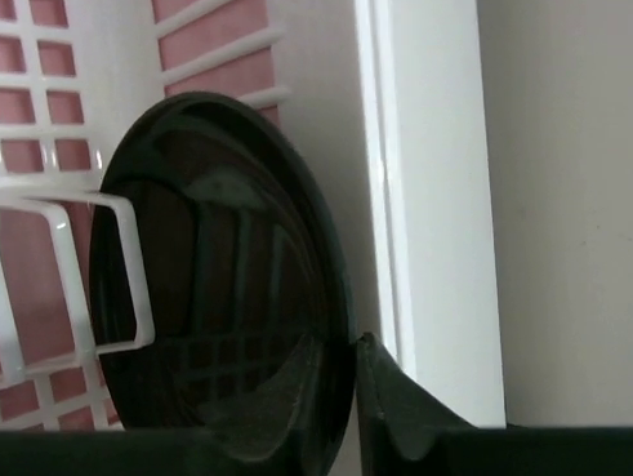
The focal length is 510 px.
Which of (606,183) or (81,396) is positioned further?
(606,183)

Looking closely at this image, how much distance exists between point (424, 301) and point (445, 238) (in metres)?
0.064

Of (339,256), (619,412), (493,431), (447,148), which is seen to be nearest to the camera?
(493,431)

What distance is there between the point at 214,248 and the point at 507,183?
1.471ft

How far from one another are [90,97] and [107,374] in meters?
0.123

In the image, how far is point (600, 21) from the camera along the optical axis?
18.18 inches

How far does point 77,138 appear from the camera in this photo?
0.768 feet

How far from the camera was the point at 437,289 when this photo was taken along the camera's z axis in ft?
1.479

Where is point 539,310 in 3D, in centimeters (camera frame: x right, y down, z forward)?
(25.4, 8.2, 55.7)

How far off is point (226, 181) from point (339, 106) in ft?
0.151

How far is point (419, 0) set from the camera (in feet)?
1.391

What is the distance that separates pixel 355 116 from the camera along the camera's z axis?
0.538 ft

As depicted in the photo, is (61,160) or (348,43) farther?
(61,160)

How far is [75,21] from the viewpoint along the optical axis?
0.232m

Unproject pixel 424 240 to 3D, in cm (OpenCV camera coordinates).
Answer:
(9.4, 0.3, 43.5)

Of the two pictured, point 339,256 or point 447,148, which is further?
point 447,148

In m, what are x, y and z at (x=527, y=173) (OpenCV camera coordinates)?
(0.228, -0.069, 0.537)

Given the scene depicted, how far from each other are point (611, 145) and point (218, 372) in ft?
1.468

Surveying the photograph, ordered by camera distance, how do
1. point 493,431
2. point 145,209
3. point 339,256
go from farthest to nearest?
point 145,209
point 339,256
point 493,431

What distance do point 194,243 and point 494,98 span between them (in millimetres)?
451

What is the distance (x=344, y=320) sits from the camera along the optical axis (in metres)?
0.142

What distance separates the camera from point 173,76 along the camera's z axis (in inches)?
9.05

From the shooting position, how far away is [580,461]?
3.1 centimetres
